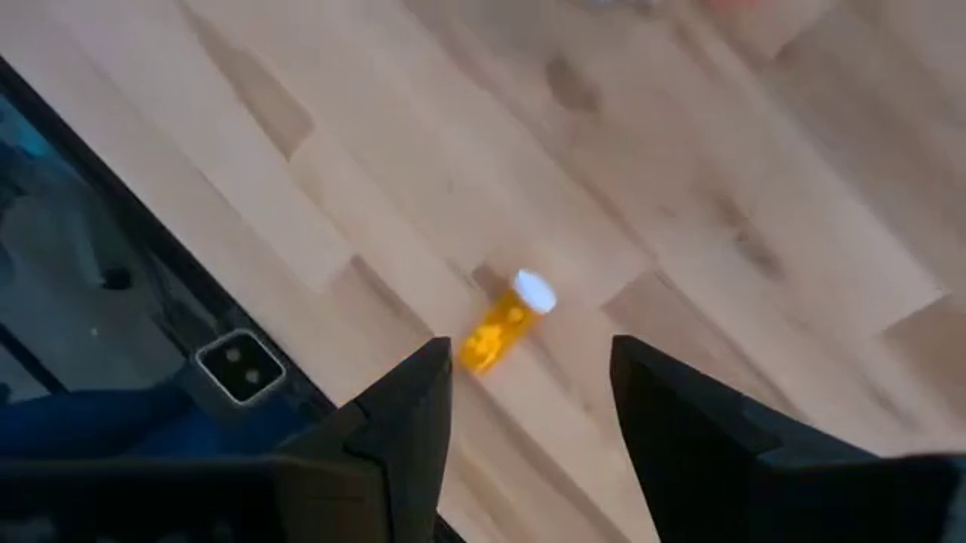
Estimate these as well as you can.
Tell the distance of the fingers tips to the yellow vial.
That's about 161 millimeters.

